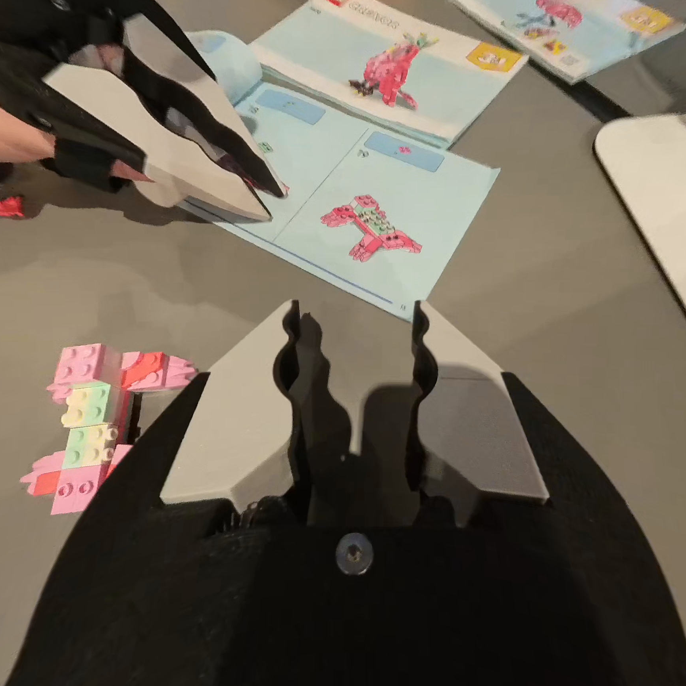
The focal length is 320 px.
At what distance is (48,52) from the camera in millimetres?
138

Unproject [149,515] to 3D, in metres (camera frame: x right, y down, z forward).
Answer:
(-0.036, 0.032, 0.062)

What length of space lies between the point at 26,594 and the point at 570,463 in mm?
201

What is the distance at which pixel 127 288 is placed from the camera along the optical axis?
0.186 m

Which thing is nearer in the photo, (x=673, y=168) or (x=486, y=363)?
(x=486, y=363)

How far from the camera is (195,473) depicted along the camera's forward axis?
2.71 inches

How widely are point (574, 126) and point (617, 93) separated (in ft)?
0.175

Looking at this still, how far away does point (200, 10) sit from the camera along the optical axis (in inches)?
11.47

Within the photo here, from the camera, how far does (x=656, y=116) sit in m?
0.202

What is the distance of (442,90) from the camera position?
228mm

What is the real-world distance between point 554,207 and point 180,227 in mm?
228

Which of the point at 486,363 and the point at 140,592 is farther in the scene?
the point at 486,363

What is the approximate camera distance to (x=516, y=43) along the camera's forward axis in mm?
244

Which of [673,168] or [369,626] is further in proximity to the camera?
[673,168]

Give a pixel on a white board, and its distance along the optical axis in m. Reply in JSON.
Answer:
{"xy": [669, 207], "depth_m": 0.175}

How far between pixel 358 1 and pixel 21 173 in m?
0.304

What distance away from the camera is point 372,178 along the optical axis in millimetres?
203

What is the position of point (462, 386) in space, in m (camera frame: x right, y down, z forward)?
(0.033, 0.012, 0.087)
